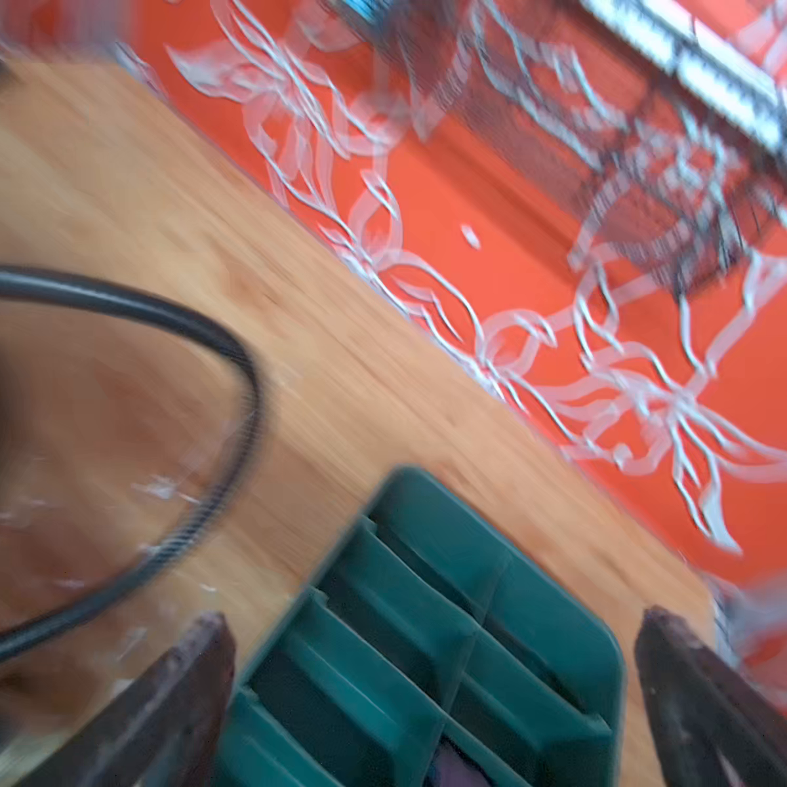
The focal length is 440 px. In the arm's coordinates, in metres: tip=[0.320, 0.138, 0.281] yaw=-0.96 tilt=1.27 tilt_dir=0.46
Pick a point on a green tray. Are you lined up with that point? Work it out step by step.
Green tray: at (431, 641)
Spot straight below the gripper: (242, 766)
Error right in the picture ≈ 0.129 m
Error up in the picture ≈ 0.080 m
Picture right, in the arm's axes = (cos(yaw), sin(yaw)) = (cos(-0.96), sin(-0.96)) = (0.574, -0.819)
Picture up, in the arm's axes = (-sin(yaw), cos(yaw)) = (0.819, 0.574)
Move = error right * picture right + error up * picture up = 0.129 * (0.574, -0.819) + 0.080 * (0.819, 0.574) = (0.140, -0.060) m
Target = tip + move = (0.320, 0.138) + (0.140, -0.060) = (0.460, 0.078) m
Distance to move = sqrt(0.140^2 + (-0.060)^2) = 0.152 m
Lined up (within 0.02 m)? 0.152 >= 0.02, so no
